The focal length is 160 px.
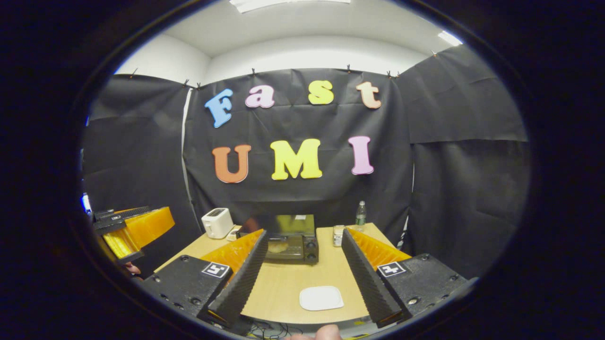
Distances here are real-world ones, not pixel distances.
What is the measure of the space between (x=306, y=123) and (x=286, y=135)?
7.22 inches

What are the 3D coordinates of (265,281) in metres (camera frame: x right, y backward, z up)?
(-0.148, -0.437, -0.480)

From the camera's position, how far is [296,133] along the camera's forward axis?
106.9cm

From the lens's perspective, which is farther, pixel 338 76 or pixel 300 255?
pixel 338 76

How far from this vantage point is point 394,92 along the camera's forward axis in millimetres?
997

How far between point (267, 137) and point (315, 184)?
1.694ft

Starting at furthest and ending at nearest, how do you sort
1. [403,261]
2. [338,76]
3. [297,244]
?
[338,76] > [297,244] > [403,261]

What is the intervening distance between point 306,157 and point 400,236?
3.778 ft

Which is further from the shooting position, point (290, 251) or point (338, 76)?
point (338, 76)

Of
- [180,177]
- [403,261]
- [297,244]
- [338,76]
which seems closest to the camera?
[403,261]

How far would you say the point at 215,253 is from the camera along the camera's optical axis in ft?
0.27

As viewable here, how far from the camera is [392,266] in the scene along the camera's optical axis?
6.2 centimetres

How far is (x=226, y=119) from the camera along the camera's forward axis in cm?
101.7

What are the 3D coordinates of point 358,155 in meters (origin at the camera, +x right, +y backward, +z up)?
(0.402, -1.059, 0.148)

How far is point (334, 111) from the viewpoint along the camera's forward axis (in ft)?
3.49

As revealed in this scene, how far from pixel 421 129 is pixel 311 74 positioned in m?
1.02

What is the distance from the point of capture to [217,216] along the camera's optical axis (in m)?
0.76

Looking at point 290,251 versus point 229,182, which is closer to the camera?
point 290,251

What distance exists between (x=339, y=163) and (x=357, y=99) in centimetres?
62.9

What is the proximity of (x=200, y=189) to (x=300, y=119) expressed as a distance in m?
0.99

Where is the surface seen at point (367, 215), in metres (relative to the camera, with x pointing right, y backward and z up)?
(0.502, -1.064, -0.372)

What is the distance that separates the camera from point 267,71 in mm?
1027

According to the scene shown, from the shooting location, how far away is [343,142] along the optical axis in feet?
3.51
